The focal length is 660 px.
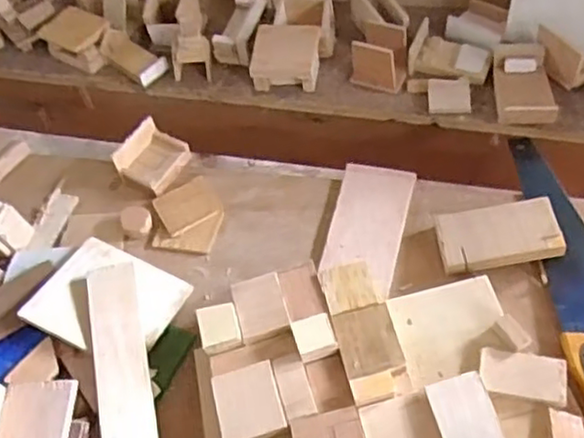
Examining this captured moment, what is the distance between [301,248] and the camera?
2.496 feet

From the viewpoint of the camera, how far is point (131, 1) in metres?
0.915

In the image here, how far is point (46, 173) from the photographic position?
855mm

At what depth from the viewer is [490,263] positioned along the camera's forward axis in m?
0.701

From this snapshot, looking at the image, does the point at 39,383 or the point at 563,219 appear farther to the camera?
the point at 563,219

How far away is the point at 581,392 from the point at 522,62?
408 millimetres

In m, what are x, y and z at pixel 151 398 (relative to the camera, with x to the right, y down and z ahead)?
(-0.138, 0.176, 0.654)

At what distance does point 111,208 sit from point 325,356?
1.148 ft

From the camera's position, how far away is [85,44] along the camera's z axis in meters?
0.905

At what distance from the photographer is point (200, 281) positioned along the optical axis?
748 millimetres

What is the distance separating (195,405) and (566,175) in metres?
0.675

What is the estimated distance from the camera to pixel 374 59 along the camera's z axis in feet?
2.726

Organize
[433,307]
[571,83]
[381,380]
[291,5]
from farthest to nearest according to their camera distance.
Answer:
[291,5], [571,83], [433,307], [381,380]

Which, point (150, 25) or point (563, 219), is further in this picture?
point (150, 25)

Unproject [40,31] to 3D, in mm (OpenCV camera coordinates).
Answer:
(-345, -258, 924)

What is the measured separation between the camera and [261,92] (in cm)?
87.2

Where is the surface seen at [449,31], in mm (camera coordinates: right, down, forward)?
(211, -251, 868)

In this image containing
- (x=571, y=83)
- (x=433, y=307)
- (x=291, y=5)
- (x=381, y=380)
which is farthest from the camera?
(x=291, y=5)

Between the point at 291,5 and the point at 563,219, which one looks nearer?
the point at 563,219

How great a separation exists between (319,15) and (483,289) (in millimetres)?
433

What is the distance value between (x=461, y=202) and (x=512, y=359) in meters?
0.203

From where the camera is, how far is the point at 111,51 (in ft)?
2.982

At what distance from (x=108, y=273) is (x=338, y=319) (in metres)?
0.255
